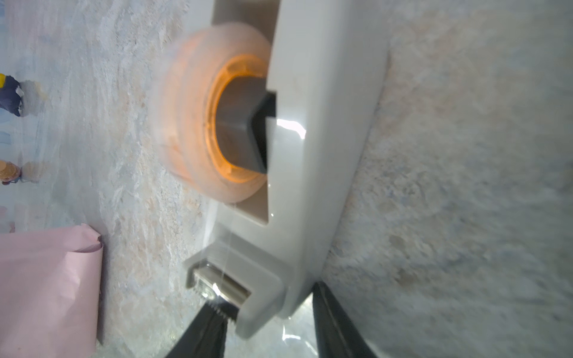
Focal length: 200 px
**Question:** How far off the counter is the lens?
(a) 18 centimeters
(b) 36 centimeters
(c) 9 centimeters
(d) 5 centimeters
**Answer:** c

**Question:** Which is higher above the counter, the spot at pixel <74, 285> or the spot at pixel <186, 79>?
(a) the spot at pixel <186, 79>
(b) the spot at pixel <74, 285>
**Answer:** a

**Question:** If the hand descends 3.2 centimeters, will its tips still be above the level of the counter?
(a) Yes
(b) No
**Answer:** b

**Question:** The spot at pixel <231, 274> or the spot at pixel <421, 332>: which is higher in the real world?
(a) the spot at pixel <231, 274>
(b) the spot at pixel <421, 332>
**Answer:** a

